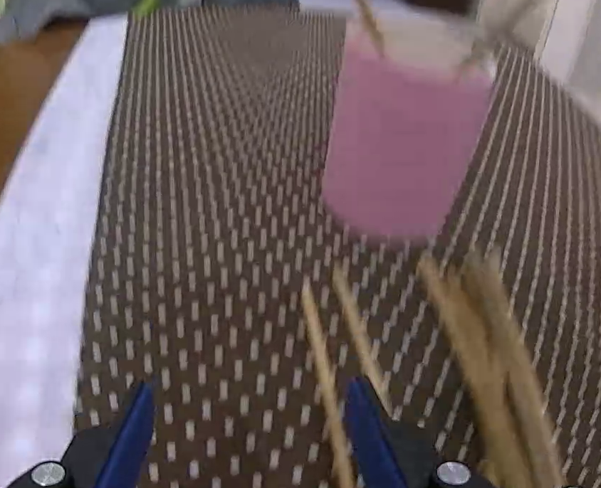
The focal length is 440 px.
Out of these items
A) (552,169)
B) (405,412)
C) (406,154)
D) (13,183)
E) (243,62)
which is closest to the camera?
(405,412)

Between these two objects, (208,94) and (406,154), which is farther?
(208,94)

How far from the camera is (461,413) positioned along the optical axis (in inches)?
6.49

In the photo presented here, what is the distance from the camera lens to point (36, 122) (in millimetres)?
281

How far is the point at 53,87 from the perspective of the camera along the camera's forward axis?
0.321 meters

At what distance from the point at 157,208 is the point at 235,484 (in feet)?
0.487

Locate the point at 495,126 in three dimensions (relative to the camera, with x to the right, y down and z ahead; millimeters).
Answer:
(169, -102, 342)

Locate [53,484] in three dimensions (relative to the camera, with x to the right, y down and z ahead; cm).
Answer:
(-3.9, 3.9, 5.5)

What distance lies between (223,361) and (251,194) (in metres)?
0.104

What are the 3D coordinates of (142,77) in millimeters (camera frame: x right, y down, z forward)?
(-129, -143, 335)

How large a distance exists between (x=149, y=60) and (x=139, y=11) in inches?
9.33

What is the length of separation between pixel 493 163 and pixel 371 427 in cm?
26.7

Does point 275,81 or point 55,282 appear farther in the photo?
point 275,81

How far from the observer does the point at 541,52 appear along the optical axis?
230.7 centimetres

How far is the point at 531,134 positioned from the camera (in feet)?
1.130

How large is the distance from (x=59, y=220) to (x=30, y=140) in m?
0.099

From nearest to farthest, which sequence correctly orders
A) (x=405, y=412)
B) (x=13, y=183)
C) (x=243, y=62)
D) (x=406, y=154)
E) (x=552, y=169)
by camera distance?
(x=405, y=412)
(x=406, y=154)
(x=13, y=183)
(x=552, y=169)
(x=243, y=62)

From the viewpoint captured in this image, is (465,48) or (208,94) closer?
(465,48)

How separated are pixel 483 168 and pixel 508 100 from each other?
152 mm

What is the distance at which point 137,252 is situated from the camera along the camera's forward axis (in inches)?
8.05

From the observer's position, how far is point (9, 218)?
210mm

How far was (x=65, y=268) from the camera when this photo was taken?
19.2cm

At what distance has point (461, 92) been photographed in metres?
0.167
